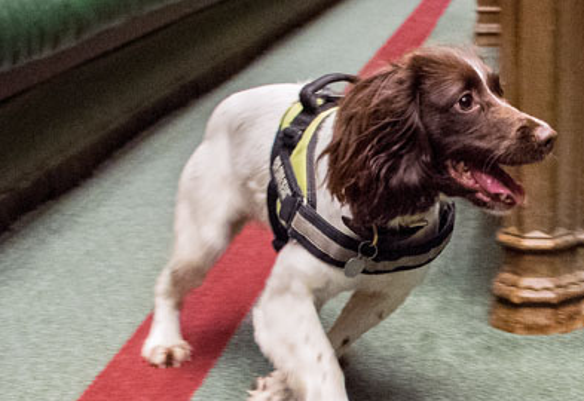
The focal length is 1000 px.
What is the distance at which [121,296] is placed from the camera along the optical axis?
2.22 metres

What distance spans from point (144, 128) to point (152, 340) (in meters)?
1.80

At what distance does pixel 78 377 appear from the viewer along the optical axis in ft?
6.08

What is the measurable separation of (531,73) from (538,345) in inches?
19.8

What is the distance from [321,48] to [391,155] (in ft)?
11.8

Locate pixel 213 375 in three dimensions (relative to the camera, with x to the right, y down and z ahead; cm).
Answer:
(-14, 32, 183)

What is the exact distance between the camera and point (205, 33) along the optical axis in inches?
164

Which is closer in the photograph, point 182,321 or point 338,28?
point 182,321

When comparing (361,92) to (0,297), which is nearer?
(361,92)

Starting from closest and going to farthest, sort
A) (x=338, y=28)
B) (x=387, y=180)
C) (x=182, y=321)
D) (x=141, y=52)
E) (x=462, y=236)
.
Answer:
1. (x=387, y=180)
2. (x=182, y=321)
3. (x=462, y=236)
4. (x=141, y=52)
5. (x=338, y=28)

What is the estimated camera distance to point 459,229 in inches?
99.9

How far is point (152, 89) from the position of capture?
12.0 feet

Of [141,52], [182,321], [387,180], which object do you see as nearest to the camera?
[387,180]

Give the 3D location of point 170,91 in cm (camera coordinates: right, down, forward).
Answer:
(-45, -41, 381)

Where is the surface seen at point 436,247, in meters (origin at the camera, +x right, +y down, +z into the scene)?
(0.21, 0.07, 1.47)

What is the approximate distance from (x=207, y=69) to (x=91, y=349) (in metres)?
2.38

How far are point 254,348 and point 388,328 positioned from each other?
0.27m

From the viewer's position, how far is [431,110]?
1.36 m

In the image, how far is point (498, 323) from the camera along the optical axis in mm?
1927

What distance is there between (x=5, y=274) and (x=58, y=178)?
0.61 m

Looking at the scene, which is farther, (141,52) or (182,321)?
(141,52)

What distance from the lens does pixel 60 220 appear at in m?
2.72

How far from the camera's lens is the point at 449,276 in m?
2.21
